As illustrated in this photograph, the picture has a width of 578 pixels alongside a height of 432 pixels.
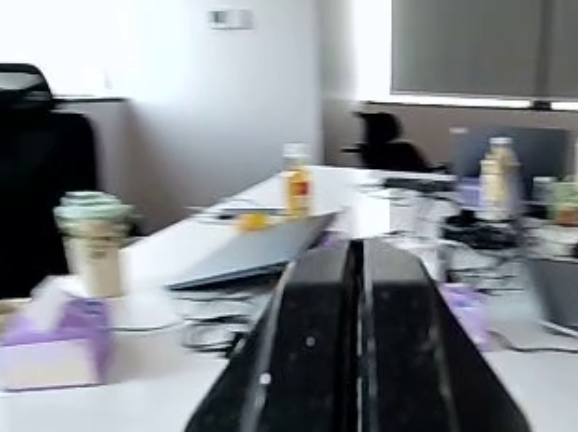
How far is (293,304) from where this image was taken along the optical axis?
0.073 metres

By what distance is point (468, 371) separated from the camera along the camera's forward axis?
0.204 feet

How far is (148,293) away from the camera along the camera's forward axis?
3.011ft

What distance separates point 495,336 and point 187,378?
40.2 centimetres

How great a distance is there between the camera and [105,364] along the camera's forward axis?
2.277 feet

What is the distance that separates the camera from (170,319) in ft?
2.702

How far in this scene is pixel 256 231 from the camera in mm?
1158

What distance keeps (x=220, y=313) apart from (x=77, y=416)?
26.3cm

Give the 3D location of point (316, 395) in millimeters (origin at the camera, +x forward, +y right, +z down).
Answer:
(61, 3, 19)

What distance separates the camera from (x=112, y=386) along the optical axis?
0.661 meters

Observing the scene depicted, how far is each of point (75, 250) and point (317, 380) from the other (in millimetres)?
875

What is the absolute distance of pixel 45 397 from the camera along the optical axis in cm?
64.3

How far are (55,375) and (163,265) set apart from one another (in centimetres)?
40.2

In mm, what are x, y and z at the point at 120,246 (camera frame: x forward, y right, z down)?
(899, -249, 47)

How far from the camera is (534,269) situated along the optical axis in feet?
3.185

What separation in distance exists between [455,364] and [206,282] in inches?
34.27

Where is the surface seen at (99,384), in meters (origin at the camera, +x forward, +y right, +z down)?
(0.666, -0.206, 0.188)
